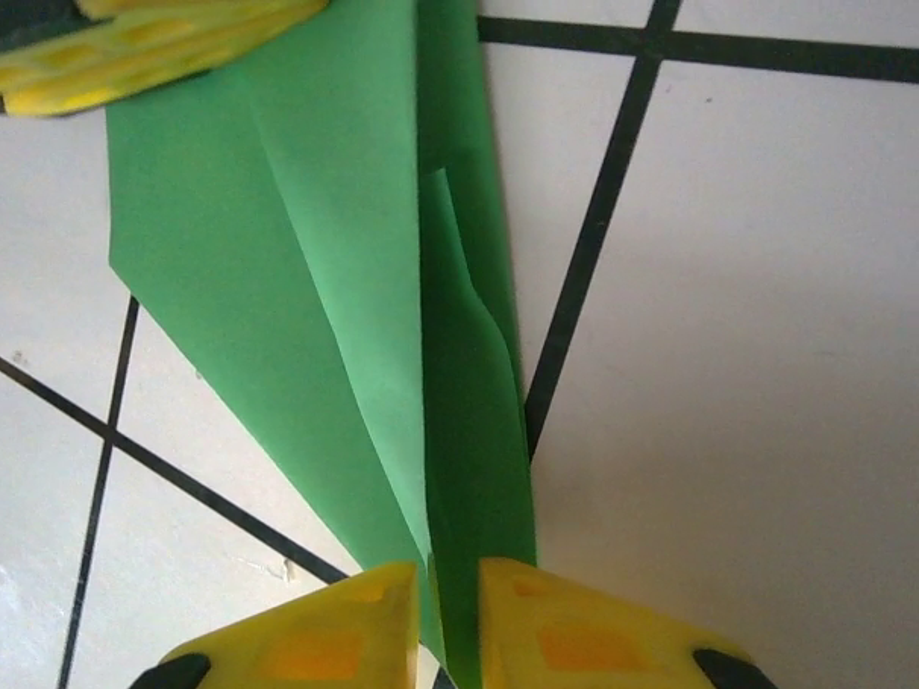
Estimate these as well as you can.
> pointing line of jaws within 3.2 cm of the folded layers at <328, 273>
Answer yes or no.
No
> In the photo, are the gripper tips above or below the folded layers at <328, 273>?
Below
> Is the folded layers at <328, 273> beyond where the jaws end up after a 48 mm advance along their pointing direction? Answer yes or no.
No
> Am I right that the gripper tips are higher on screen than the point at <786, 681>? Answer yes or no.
Yes
